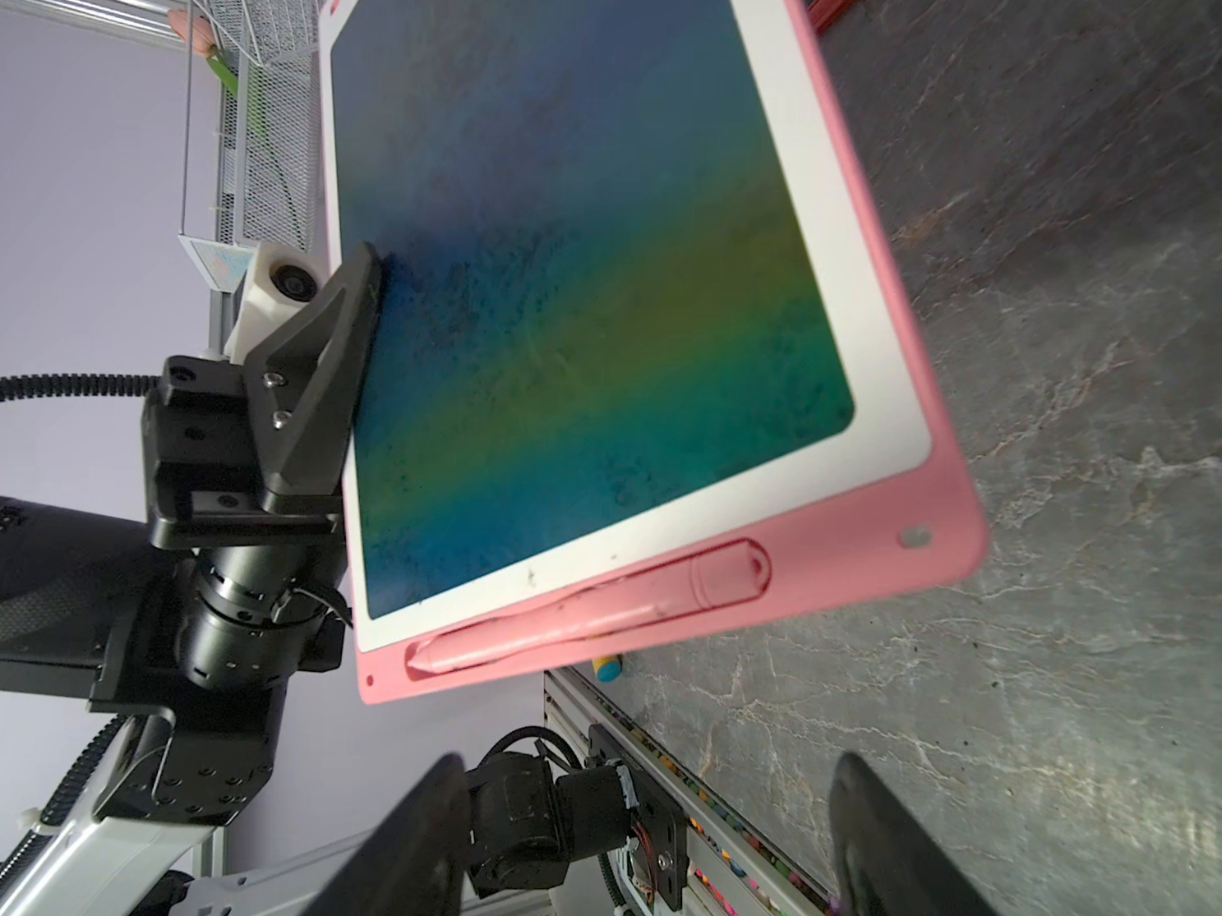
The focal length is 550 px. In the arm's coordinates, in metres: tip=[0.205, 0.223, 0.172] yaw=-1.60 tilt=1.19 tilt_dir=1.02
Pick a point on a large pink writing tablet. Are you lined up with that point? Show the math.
Large pink writing tablet: pixel (595, 292)
Going straight down, the gripper lands at: (1158, 662)
Error right in the picture ≈ -0.031 m
Error up in the picture ≈ 0.088 m
Picture right, in the arm's axes = (cos(yaw), sin(yaw)) = (cos(-1.60), sin(-1.60)) = (-0.029, -1.000)
Picture up, in the arm's axes = (-sin(yaw), cos(yaw)) = (1.000, -0.029)
Move = error right * picture right + error up * picture up = -0.031 * (-0.029, -1.000) + 0.088 * (1.000, -0.029) = (0.089, 0.028) m
Target = tip + move = (0.205, 0.223) + (0.089, 0.028) = (0.294, 0.251) m
Distance to move = sqrt(0.089^2 + 0.028^2) = 0.093 m
Lined up (within 0.02 m)? 0.093 >= 0.02, so no
